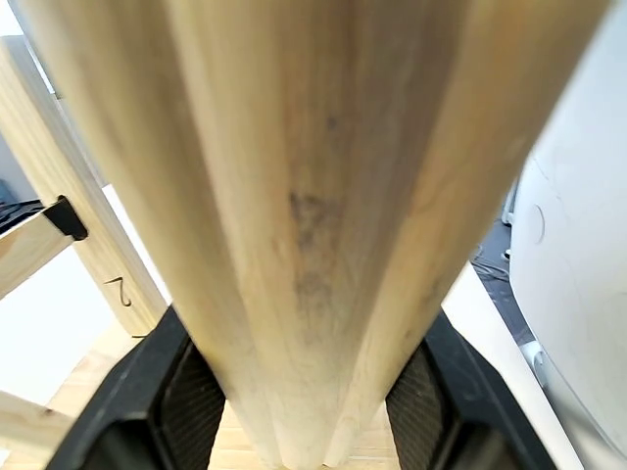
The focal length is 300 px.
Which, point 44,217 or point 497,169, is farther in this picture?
point 44,217

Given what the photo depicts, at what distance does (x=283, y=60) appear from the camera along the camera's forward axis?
0.027 m

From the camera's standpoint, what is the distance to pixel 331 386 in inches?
2.48

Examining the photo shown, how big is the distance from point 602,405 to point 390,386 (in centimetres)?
12.6

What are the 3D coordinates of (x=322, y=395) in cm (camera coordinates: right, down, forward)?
(0.2, 3.0, 6.5)

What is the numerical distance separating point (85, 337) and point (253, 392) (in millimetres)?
305

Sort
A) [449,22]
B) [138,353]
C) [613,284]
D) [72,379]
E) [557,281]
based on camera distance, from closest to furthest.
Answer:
[449,22]
[138,353]
[613,284]
[557,281]
[72,379]

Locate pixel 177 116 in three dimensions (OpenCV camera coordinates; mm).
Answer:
(-14, -15, 31)

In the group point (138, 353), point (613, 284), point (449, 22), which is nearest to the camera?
point (449, 22)

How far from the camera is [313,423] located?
76mm

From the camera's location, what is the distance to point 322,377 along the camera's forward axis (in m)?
0.060

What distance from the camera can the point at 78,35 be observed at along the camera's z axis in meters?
0.027

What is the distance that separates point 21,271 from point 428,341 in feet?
0.716

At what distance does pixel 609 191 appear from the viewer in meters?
0.108

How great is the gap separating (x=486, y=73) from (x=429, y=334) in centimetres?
4.8

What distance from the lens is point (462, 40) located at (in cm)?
2.7

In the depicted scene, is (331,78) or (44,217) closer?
(331,78)

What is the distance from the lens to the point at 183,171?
3.5 cm

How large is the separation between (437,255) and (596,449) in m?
0.193

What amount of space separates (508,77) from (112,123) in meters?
0.041

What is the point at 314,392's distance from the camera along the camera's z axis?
64 mm

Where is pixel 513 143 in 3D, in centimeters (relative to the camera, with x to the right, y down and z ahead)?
(2.3, -1.3, 3.4)
